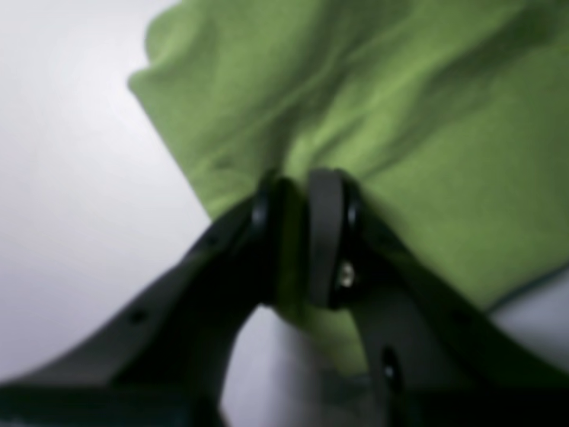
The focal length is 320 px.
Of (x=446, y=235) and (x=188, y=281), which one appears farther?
(x=446, y=235)

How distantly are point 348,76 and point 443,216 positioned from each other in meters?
0.055

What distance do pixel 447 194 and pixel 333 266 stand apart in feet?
0.153

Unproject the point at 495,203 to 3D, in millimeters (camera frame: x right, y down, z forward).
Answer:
(69, -3, 101)

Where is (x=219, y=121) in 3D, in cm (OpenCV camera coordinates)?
(-2.0, -2.9, 10.2)

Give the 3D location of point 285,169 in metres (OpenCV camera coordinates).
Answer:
(0.000, -0.014, 0.107)

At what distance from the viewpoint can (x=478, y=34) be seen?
94mm

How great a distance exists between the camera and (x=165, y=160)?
121 millimetres

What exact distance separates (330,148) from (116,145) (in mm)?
79

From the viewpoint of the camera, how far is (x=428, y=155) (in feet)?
0.339

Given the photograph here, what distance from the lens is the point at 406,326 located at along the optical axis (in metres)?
0.065

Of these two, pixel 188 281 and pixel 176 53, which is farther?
pixel 176 53

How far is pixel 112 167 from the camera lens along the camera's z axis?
0.406 ft

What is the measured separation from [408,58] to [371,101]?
1.7cm

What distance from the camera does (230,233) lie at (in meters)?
0.086

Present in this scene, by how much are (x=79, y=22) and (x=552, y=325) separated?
214 mm

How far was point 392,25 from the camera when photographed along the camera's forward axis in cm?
9.7

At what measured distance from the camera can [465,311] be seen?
60 mm

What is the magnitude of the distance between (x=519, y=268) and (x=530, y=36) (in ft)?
0.244

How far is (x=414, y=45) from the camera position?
0.320 ft
